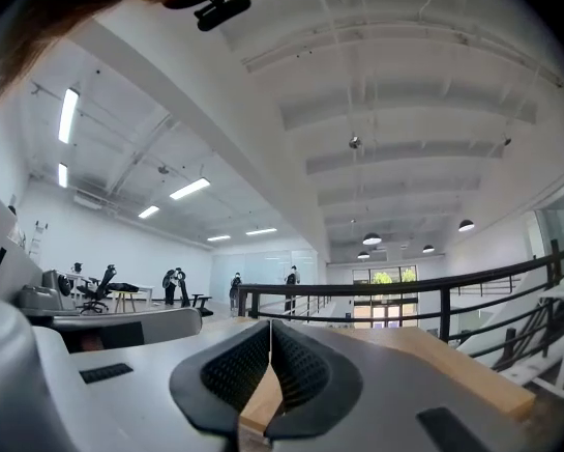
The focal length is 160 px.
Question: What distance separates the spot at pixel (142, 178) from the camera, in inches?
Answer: 132.9 inches

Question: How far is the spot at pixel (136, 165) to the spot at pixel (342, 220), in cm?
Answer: 655.0 centimetres

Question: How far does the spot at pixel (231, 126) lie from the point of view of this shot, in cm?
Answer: 128.2 centimetres

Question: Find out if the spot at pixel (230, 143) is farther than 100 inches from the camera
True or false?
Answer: false

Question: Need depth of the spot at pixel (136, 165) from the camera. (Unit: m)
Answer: 2.858 metres

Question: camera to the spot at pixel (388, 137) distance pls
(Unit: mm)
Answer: 2774 millimetres

